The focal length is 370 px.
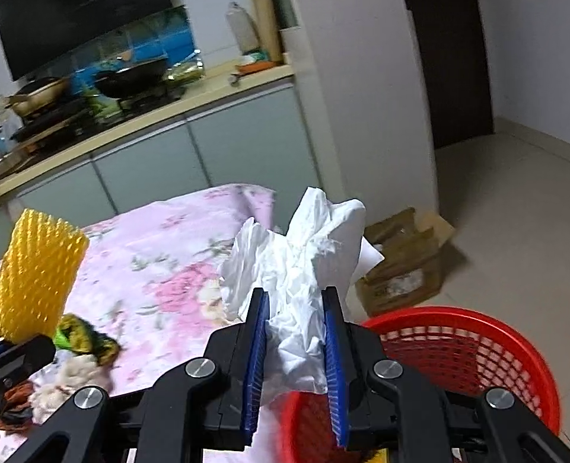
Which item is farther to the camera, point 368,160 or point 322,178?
point 322,178

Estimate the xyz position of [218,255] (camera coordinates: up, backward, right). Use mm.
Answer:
(-29, -437, -80)

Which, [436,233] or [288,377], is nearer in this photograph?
[288,377]

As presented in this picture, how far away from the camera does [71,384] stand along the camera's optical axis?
263mm

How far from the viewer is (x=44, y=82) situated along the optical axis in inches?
45.63

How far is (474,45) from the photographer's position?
1.786 meters

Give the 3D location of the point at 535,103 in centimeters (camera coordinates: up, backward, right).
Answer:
(72.1, -164.7, 144.4)

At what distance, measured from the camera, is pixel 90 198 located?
1175 mm

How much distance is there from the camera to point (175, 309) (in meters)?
0.361

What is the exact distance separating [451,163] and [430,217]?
0.916 metres

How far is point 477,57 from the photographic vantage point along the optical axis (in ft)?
6.002

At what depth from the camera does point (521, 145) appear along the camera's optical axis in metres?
1.813

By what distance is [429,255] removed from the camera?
3.469 ft

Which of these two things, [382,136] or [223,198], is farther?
[382,136]

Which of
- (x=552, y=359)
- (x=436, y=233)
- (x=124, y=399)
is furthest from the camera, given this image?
(x=436, y=233)

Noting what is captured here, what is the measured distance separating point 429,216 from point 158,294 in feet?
3.207

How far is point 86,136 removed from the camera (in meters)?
1.149

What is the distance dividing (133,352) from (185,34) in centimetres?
155.7

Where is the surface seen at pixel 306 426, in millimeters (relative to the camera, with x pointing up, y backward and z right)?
(-152, -255, 16)

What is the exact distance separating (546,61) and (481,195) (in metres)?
0.873

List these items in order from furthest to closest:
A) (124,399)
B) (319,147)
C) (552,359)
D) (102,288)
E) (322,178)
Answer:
(322,178) → (319,147) → (552,359) → (102,288) → (124,399)

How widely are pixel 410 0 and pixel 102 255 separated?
195.3 cm

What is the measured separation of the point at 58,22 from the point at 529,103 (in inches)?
98.78
